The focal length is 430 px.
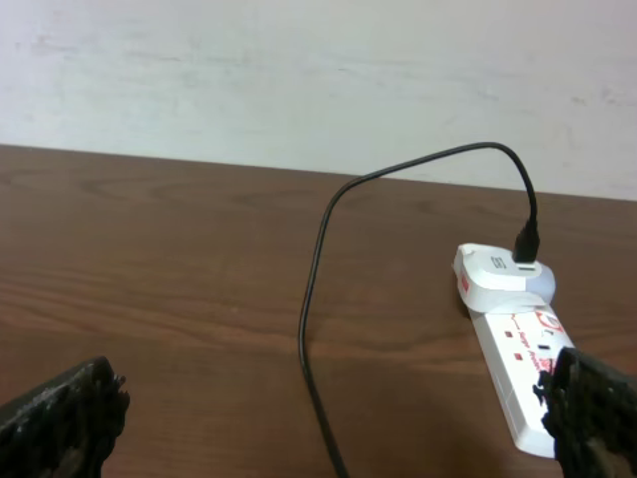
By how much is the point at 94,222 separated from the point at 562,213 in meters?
0.552

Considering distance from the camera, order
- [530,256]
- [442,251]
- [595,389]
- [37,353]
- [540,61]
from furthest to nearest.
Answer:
[540,61]
[442,251]
[530,256]
[37,353]
[595,389]

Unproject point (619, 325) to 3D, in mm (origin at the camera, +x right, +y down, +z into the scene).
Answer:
(255, 74, 358)

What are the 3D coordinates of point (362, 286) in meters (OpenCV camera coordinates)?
(0.040, 0.043, 0.390)

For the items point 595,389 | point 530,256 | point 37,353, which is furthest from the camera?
point 530,256

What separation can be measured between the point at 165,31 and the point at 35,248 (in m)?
0.306

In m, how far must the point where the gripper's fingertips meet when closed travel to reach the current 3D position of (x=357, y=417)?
0.196

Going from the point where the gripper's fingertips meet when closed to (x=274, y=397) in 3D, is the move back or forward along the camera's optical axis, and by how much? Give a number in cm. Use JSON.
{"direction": "forward", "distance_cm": 18.7}

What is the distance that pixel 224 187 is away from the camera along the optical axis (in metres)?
0.548

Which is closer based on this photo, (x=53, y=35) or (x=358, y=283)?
(x=358, y=283)

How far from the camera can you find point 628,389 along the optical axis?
0.071m

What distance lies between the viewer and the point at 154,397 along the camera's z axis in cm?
27.8

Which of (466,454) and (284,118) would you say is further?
(284,118)

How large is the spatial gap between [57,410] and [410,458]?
223mm

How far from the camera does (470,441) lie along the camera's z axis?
26.1cm

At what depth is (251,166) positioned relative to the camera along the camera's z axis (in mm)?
612

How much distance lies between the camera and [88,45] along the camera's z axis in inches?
21.71

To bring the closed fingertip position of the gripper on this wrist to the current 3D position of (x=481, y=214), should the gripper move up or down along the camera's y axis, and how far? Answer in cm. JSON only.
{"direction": "up", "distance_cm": 6.4}

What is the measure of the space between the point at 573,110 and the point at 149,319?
0.558 meters

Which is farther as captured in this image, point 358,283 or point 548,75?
point 548,75

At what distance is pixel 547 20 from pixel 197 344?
1.721ft

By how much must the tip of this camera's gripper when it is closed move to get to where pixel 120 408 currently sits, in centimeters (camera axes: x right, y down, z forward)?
(-4.6, 0.4, 0.2)

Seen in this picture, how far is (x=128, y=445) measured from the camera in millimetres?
249

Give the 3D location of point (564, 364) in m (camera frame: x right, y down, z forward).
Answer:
(0.051, 0.026, 0.088)

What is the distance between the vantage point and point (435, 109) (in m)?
0.561

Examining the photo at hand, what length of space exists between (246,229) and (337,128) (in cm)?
21.0

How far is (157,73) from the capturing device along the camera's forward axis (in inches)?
22.15
